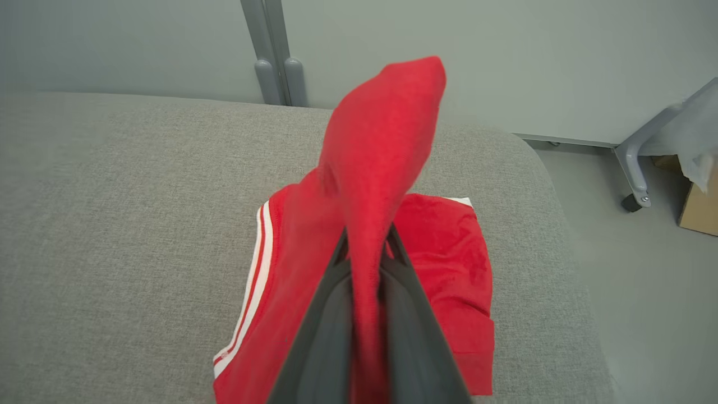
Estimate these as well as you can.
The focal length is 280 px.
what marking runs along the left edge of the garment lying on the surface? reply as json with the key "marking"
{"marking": "white stripes"}
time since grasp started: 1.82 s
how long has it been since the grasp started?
1.82 s
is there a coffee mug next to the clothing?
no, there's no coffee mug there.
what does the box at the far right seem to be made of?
brown cardboard
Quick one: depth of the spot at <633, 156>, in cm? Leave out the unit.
69.6
